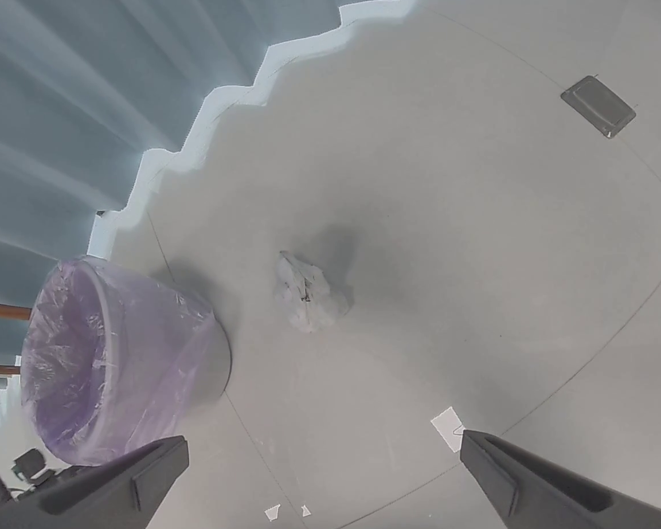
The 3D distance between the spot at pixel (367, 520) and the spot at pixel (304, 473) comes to 112 mm.
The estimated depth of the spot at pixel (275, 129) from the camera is 560 mm.
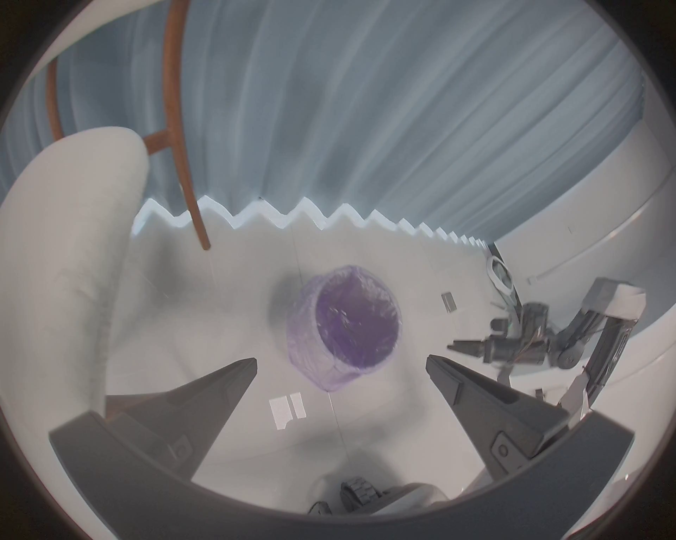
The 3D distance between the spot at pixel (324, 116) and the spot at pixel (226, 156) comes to 276 mm.
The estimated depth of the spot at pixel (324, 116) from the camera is 350 mm.
